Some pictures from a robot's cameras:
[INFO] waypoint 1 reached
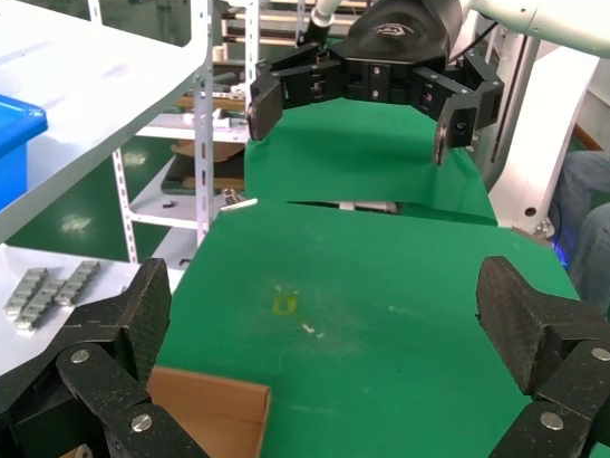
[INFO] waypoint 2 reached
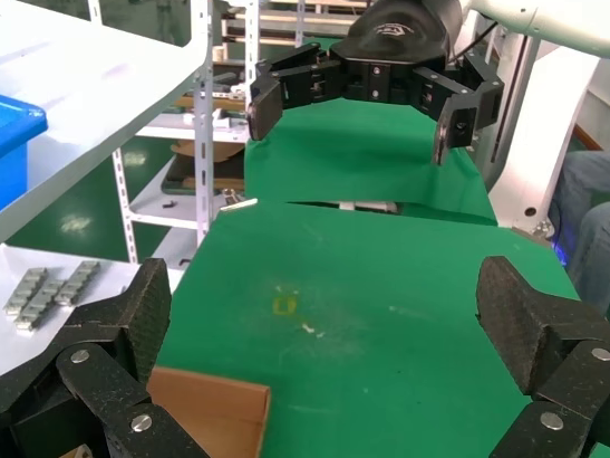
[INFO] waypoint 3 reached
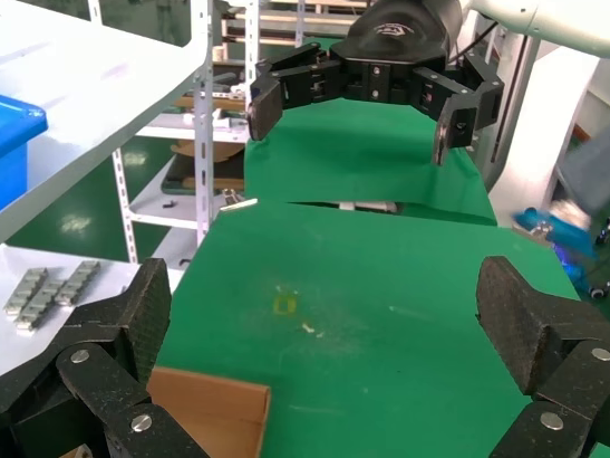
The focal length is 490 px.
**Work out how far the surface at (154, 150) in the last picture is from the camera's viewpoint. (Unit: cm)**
287

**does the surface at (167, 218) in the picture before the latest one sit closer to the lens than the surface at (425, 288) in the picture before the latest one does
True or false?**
false

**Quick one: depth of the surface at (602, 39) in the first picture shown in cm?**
54

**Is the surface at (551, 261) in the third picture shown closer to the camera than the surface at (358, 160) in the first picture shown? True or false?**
true

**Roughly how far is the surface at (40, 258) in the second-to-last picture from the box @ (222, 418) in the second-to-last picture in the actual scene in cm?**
61

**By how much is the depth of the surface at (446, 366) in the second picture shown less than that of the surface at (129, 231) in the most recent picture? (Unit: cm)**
117

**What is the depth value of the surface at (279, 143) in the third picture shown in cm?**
138

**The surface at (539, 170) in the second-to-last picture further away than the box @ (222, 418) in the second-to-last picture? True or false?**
true

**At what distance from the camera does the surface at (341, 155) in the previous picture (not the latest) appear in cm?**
138

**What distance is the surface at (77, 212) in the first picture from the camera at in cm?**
229

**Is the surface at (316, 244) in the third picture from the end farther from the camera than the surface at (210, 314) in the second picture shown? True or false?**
true

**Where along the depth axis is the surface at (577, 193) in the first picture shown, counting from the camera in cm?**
198

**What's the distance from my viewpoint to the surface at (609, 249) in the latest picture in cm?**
242

